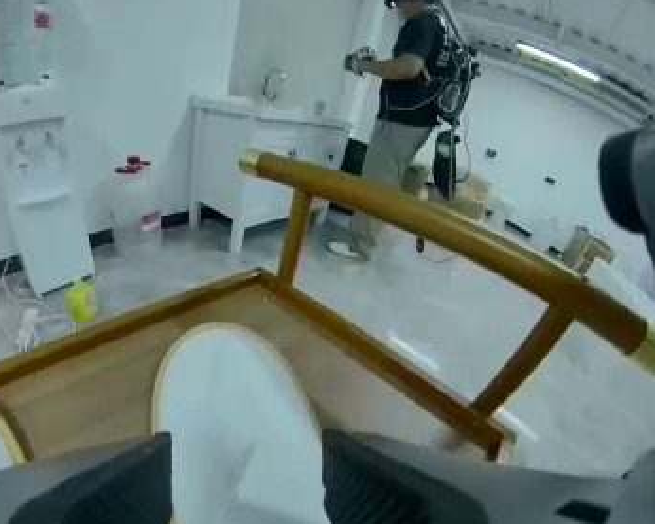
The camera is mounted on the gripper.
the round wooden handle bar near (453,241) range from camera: 0.2 metres
